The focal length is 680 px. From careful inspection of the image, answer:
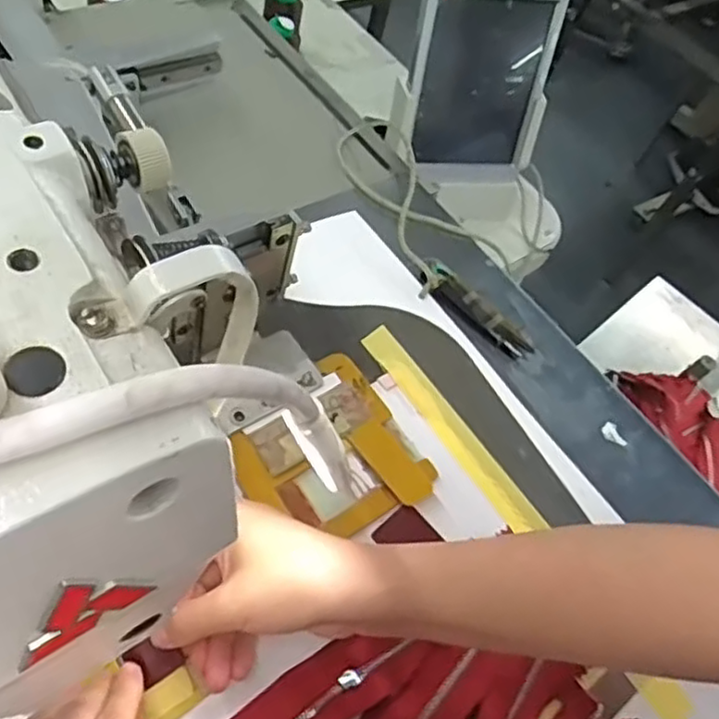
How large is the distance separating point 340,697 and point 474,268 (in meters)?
0.345

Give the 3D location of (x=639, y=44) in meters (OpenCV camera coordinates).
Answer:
(1.033, -1.163, 2.537)

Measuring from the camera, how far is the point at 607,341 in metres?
0.937

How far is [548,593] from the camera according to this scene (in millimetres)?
322

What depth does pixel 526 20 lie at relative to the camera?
664 millimetres

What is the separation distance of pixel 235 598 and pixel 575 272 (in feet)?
5.577

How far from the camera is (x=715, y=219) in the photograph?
2171mm

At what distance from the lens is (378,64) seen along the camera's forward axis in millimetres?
923

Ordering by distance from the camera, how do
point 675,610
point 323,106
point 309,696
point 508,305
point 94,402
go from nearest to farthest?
point 94,402, point 675,610, point 309,696, point 508,305, point 323,106

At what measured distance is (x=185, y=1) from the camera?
0.708 m

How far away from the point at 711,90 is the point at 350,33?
1862mm

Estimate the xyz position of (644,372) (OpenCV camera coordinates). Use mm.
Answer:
(373, 16, 925)

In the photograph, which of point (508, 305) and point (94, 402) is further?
point (508, 305)

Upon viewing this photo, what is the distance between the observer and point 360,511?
1.410ft

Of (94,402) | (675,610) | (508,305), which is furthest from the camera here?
(508,305)

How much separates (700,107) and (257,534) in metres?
2.551

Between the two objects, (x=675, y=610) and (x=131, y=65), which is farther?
(x=131, y=65)

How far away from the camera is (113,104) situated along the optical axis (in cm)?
42.9

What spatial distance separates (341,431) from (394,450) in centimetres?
3.6

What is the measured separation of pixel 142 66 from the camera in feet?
1.742

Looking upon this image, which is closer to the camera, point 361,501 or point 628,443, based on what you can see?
point 361,501

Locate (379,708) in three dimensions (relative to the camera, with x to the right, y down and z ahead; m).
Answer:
(0.010, 0.183, 0.370)

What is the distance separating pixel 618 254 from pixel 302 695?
167.9 cm
